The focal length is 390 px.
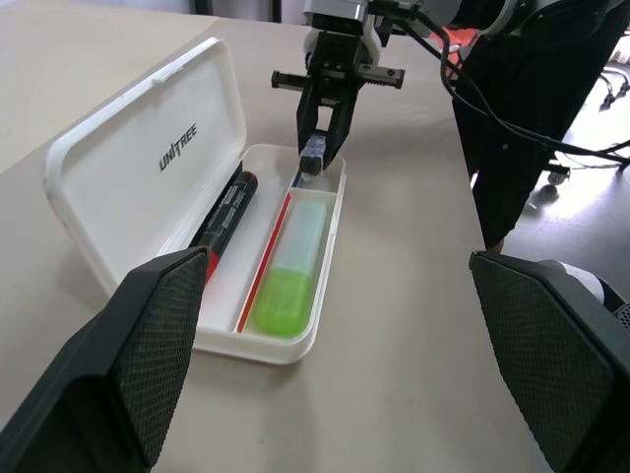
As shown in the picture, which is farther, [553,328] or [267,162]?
[267,162]

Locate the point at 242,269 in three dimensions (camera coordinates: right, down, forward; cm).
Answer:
(-4.3, 1.9, 24.1)

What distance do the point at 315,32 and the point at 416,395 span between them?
0.863 feet

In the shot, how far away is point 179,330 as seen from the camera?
8.2 centimetres

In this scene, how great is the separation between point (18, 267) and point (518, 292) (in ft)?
0.913

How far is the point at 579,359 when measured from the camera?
6.2 centimetres

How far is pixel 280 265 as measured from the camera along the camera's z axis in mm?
231

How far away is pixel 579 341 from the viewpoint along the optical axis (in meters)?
0.063

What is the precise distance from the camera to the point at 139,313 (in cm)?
6.6

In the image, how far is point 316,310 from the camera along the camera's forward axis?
21.4 cm

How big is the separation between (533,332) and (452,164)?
1.054ft

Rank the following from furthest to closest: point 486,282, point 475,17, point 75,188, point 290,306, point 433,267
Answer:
point 475,17 → point 433,267 → point 290,306 → point 75,188 → point 486,282

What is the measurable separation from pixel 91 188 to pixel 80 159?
14 millimetres

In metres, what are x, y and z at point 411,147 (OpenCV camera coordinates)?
(0.099, -0.091, 0.387)

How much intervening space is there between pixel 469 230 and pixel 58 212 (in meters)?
0.263

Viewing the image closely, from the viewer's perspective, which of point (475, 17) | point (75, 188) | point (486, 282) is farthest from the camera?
point (475, 17)

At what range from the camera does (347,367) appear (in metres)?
0.201

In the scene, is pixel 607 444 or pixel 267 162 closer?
pixel 607 444

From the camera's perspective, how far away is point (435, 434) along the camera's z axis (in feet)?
0.586

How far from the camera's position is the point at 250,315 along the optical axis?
0.691ft

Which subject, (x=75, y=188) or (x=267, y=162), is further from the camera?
(x=267, y=162)

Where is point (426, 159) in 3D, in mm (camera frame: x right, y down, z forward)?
(110, -76, 373)

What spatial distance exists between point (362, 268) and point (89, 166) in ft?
0.545
